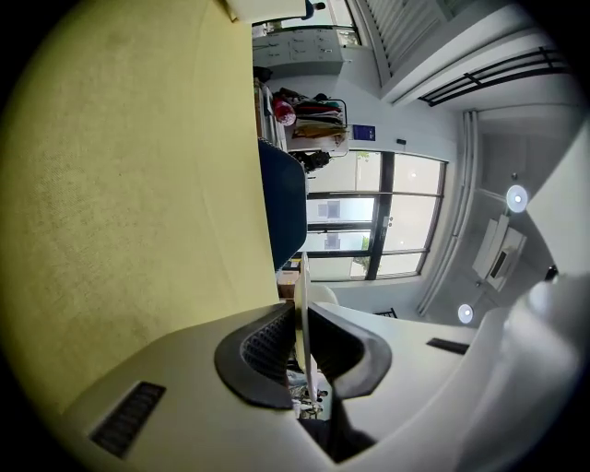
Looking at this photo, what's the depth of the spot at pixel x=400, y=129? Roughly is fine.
204 cm.
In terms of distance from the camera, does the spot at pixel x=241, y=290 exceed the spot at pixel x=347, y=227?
No.
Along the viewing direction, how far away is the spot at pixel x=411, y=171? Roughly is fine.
262 cm.
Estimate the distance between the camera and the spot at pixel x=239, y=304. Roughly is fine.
20 cm.
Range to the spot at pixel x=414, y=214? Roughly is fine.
305 cm.
